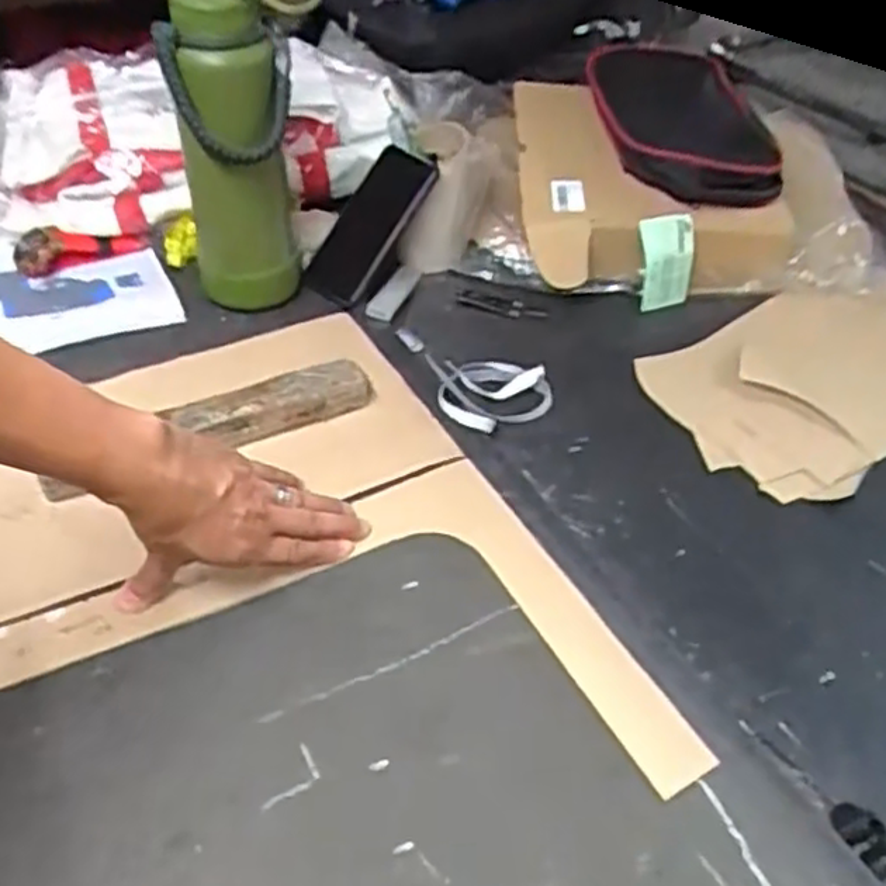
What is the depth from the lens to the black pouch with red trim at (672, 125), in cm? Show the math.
Opposite edges: (618, 44), (743, 208)
Actual size across the line of sight: about 22.8 cm
Size in the image = sqrt((743 - 618)^2 + (208 - 44)^2) = 206 px
Focal length: about 890 px
Depth = focal length * actual size / size in the image = 890 * 22.8 / 206 = 98.5 cm
